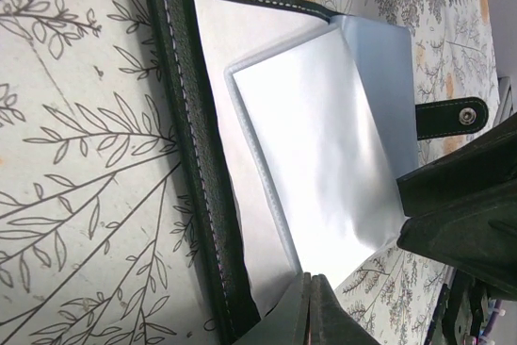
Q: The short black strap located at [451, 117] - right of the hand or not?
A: Yes
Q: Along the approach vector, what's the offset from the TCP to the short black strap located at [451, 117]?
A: 11.5 cm
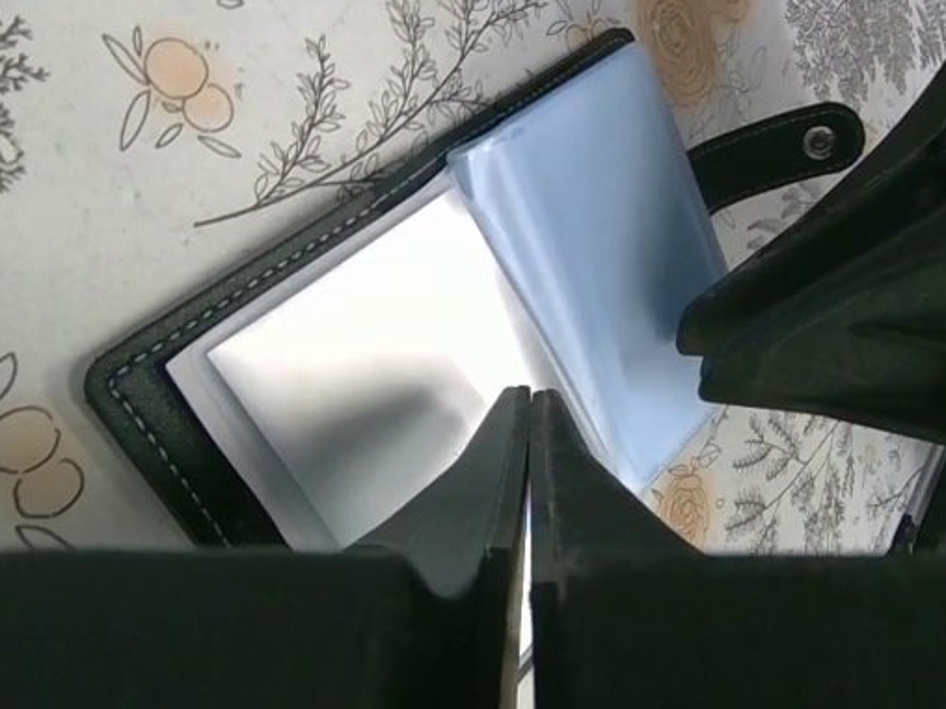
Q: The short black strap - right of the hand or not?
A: Yes
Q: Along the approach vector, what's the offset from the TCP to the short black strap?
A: 10.1 cm
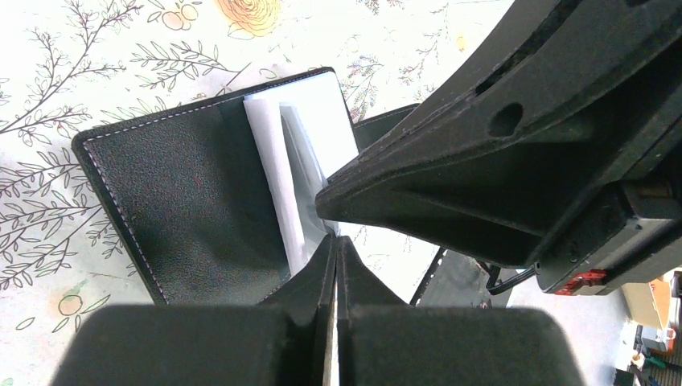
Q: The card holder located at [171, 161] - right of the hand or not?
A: No
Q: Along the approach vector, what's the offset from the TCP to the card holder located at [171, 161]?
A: 3.7 cm
